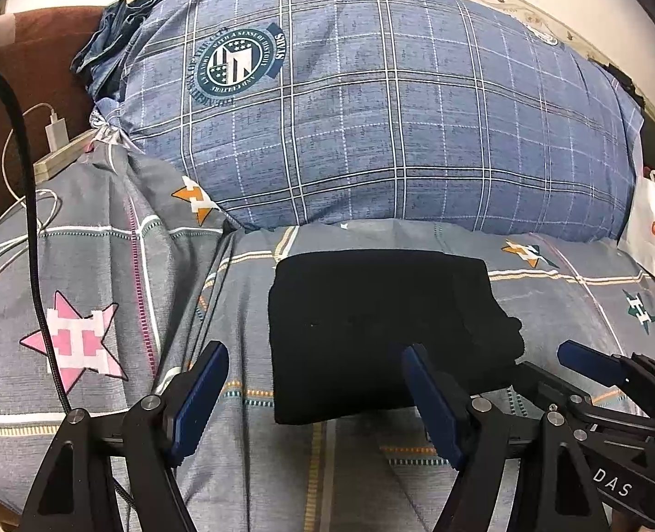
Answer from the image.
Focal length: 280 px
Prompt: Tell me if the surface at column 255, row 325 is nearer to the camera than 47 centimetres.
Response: Yes.

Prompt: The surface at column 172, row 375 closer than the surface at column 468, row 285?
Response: Yes.

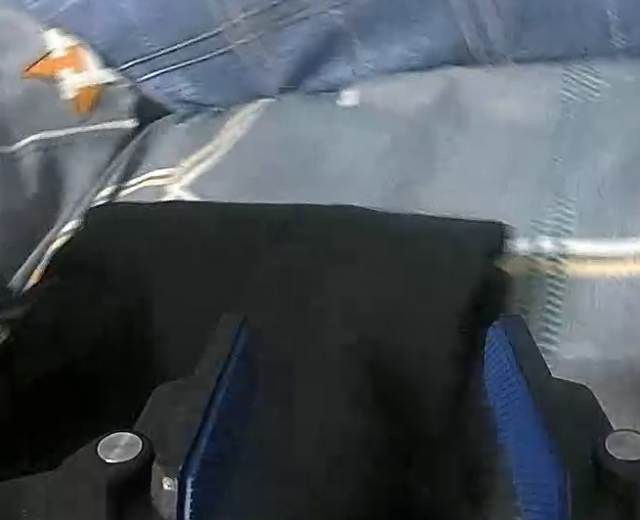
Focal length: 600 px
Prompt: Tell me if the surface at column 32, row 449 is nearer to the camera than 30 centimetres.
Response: Yes.

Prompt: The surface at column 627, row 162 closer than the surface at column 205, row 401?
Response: No.

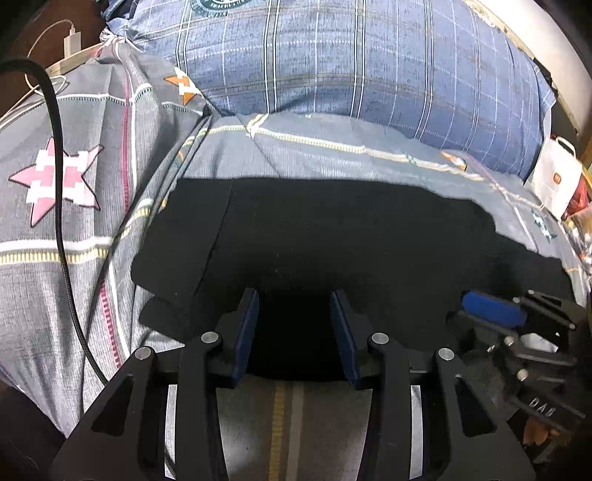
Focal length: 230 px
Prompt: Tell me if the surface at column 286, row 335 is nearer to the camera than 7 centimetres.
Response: No.

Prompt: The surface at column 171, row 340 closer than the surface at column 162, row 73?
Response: Yes.

